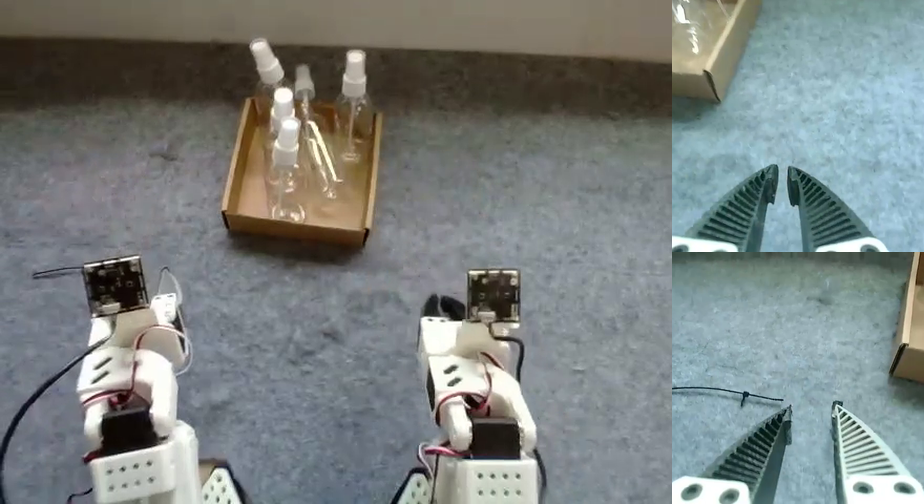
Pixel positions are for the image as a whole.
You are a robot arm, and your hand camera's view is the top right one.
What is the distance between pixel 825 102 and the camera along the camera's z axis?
20.6 cm

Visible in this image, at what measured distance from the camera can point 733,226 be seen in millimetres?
85

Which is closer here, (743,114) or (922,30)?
(743,114)

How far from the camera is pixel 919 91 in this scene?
21.1 cm

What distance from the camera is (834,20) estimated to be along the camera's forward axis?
0.265 metres

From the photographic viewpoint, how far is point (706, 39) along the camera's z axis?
0.249 m

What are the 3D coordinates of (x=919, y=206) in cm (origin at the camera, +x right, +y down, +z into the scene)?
(8.3, 5.4, 16.1)

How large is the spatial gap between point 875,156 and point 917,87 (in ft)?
0.272

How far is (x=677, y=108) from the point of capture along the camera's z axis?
0.670 feet

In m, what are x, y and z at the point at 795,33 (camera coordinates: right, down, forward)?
(-0.003, -0.099, 0.254)

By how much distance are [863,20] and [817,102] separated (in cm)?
12.6

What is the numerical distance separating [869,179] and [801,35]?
164 mm

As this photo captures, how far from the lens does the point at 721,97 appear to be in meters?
0.207

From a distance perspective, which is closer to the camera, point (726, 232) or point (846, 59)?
point (726, 232)

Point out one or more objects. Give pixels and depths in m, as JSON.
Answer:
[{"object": "box", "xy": [673, 81], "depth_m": 0.190}]

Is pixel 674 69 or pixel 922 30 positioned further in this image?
pixel 922 30

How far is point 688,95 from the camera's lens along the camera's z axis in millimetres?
206

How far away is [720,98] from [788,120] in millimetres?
62
